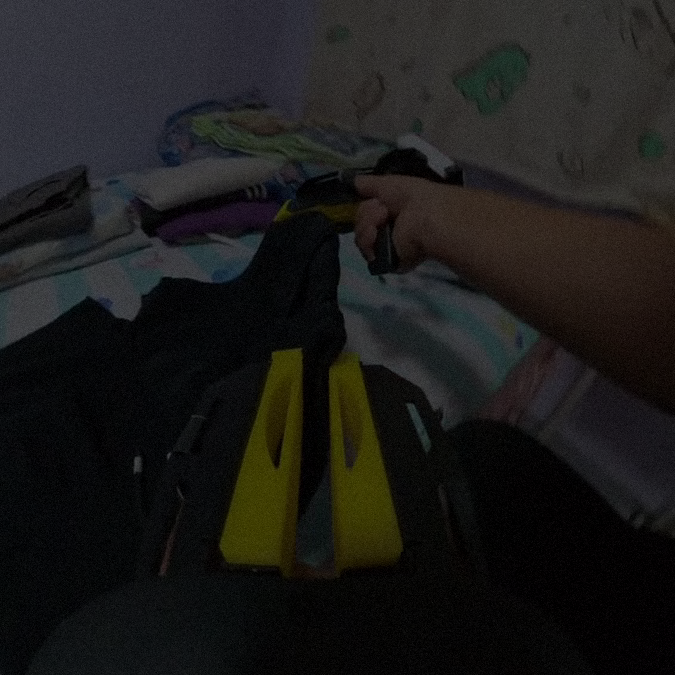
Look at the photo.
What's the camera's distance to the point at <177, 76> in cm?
143.6 cm.
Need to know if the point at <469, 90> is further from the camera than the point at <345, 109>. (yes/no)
No.
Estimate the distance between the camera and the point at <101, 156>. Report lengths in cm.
141.0 cm.
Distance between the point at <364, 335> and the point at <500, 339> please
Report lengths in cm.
31.9 cm.
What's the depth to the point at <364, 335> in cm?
59.2 cm.
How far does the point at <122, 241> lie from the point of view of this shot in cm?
71.5 cm.
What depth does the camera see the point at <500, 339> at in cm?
68.3 cm.
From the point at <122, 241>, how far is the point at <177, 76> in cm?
148.3 cm.
